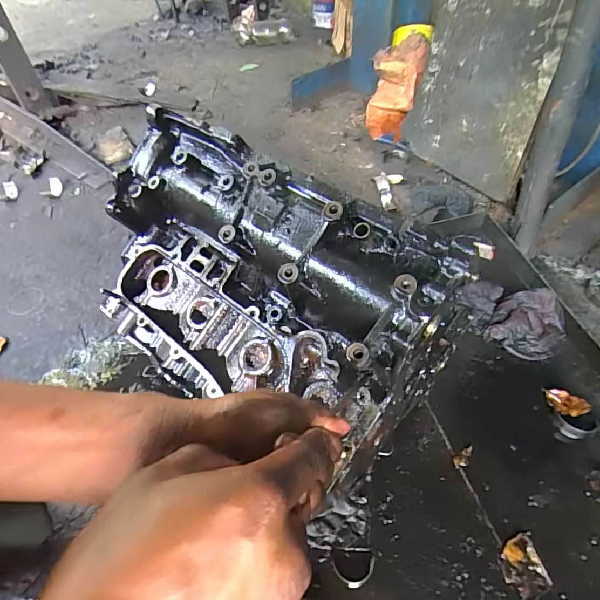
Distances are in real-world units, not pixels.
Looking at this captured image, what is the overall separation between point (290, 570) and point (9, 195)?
4.787 ft

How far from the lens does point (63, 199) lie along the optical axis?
121.8cm

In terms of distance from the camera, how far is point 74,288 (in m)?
0.97

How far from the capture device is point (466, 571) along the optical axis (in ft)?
1.84

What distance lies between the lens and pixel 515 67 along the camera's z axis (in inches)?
34.05

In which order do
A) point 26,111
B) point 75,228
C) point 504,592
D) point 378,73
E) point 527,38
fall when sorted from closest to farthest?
point 504,592, point 527,38, point 75,228, point 378,73, point 26,111

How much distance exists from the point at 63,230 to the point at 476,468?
1132mm

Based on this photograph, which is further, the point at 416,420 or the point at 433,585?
the point at 416,420

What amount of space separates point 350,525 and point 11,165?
4.941ft

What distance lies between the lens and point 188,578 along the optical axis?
0.13 meters

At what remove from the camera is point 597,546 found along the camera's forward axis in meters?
0.57

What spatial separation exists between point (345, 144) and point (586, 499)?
3.579ft

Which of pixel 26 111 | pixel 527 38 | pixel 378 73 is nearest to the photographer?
pixel 527 38

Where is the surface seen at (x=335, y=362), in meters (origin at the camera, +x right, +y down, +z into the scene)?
(0.041, 0.072, 0.471)

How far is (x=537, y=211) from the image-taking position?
2.860 feet

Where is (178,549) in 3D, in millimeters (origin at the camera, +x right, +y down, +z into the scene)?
(-39, 80, 131)

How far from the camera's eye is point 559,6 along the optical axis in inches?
29.51

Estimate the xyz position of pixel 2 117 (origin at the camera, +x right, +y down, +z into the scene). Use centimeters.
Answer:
(-117.0, -71.6, 160.9)

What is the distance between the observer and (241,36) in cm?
198.0

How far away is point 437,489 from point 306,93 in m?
1.30

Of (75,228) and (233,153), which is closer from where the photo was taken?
(233,153)

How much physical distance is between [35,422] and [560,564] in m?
0.68

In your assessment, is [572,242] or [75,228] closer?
[572,242]
